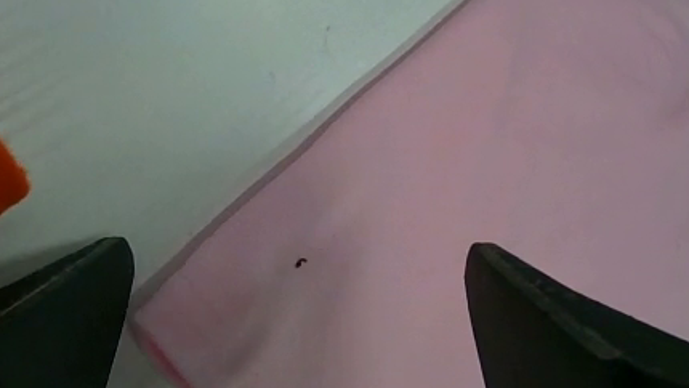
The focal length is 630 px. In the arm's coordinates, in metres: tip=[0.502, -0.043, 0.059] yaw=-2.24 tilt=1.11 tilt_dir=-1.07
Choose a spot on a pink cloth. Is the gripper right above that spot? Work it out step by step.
Pink cloth: pixel (620, 117)
Going straight down, the gripper lands at: (237, 252)
Gap right in the image ≈ 0.201 m
Gap up in the image ≈ 0.061 m
Image right, in the arm's axes = (cos(yaw), sin(yaw)) = (cos(-2.24), sin(-2.24)) = (-0.620, -0.784)
Image up, in the arm's axes = (-sin(yaw), cos(yaw)) = (0.784, -0.620)
Move = gap right · image right + gap up · image up = 0.201 · (-0.620, -0.784) + 0.061 · (0.784, -0.620) = (-0.077, -0.195) m
New position = tip + move = (0.502, -0.043) + (-0.077, -0.195) = (0.425, -0.238) m
Length of the move = √((-0.077)² + (-0.195)²) = 0.210 m
Lined up (within 0.02 m)? 0.210 ≥ 0.02, so no
